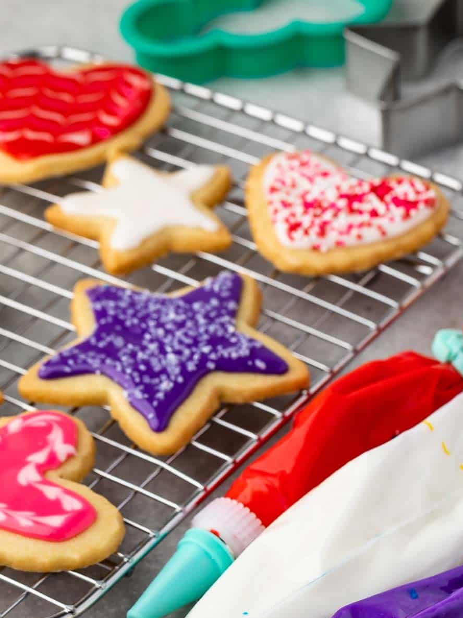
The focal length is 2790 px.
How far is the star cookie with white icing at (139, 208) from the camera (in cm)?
91.1
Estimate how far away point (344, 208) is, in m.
0.901
